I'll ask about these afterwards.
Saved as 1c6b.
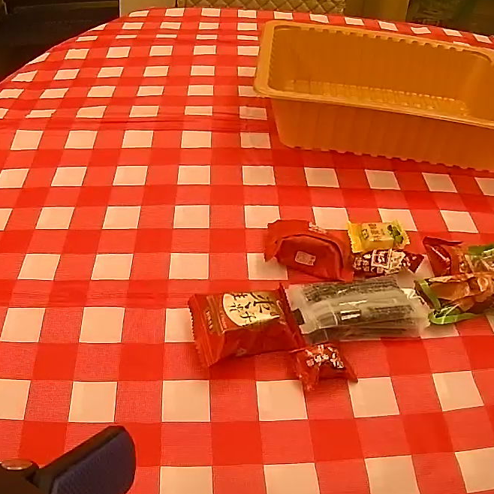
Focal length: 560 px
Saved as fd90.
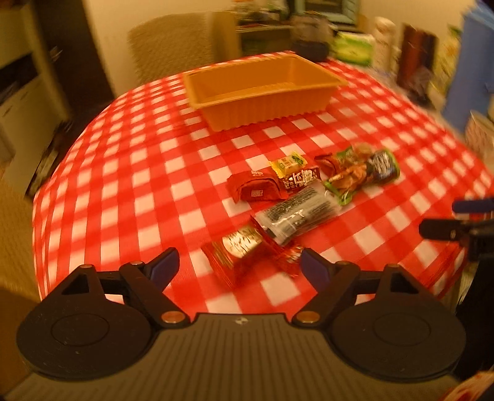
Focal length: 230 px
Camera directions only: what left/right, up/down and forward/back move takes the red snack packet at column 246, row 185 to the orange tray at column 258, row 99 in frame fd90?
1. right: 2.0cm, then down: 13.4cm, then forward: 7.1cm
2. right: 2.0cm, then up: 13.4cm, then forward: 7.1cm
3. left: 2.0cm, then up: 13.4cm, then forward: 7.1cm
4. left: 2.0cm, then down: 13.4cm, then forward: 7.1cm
2. right: 2.0cm, then up: 13.4cm, then forward: 7.1cm
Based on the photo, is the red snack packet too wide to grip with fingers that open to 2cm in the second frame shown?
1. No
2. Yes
2. Yes
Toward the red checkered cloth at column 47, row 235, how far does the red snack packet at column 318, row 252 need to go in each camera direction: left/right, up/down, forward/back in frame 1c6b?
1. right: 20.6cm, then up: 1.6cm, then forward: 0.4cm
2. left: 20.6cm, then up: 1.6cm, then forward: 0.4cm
2. left: 20.6cm, then up: 1.6cm, then forward: 0.4cm
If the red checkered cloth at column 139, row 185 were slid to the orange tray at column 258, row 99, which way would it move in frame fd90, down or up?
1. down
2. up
2. up
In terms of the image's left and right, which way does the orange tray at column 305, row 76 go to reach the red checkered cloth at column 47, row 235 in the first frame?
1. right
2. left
2. left
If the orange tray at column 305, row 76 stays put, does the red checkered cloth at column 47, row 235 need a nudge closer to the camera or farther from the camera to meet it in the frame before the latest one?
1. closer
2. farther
2. farther
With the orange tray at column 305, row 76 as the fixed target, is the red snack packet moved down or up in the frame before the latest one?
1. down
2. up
2. up
